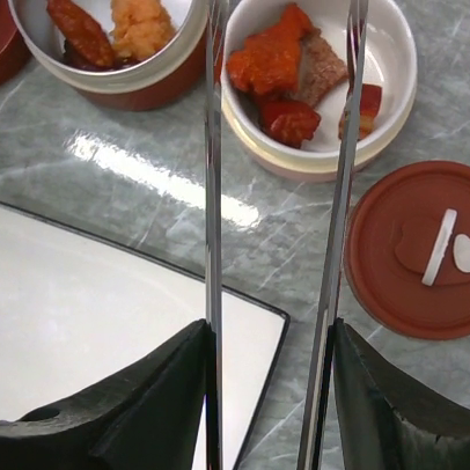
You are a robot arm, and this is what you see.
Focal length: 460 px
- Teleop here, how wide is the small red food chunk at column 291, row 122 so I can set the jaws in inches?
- 1.3 inches
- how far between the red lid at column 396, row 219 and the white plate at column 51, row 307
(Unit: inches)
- 9.1 inches
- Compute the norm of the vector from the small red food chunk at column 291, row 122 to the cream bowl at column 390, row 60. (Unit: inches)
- 2.9 inches
